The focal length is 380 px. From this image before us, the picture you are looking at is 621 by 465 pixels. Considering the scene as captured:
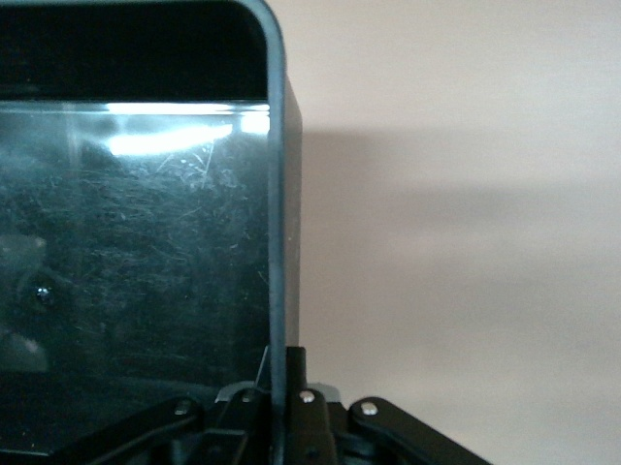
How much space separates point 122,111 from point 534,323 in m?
0.34

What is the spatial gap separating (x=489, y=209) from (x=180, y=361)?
0.813 ft

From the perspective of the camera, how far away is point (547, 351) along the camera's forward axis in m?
0.31

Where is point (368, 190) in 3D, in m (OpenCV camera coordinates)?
(0.043, -0.034, 0.293)

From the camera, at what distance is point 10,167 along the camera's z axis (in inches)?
8.50

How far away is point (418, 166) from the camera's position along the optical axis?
287 mm

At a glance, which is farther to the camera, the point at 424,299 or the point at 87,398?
the point at 424,299

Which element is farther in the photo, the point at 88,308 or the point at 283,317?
the point at 88,308

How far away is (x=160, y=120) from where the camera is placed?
0.20m

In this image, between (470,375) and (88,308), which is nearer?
(88,308)

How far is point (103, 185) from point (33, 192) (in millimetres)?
44

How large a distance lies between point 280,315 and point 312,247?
0.638 ft

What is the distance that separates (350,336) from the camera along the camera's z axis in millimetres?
321

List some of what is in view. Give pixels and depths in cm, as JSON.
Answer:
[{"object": "box", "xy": [145, 242], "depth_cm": 22.0}]

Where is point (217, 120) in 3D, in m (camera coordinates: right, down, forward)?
(-0.051, -0.062, 0.203)

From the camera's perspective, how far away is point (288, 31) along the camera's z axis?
27.1 cm

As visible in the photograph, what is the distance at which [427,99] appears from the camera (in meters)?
0.28

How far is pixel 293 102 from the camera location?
124 millimetres
